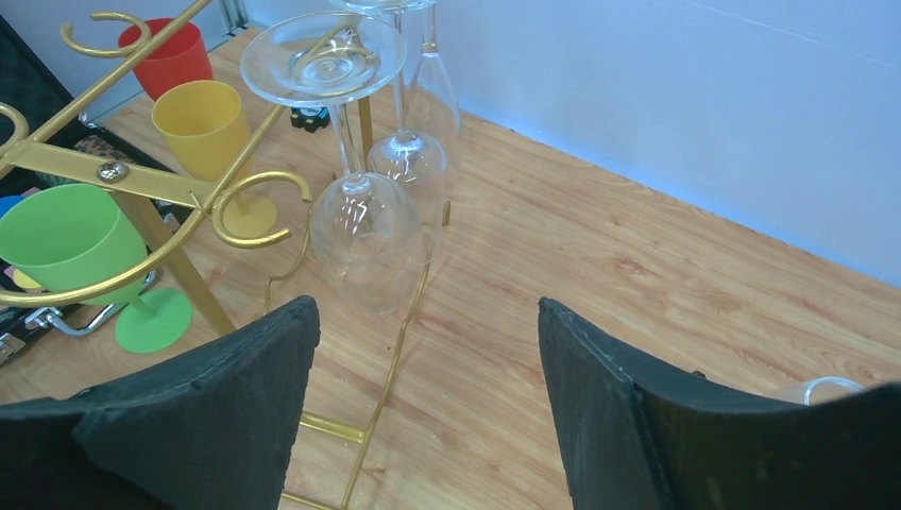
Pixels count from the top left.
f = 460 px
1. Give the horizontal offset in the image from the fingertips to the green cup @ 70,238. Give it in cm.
left by 31.7
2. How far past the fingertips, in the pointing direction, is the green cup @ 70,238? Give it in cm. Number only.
17.4
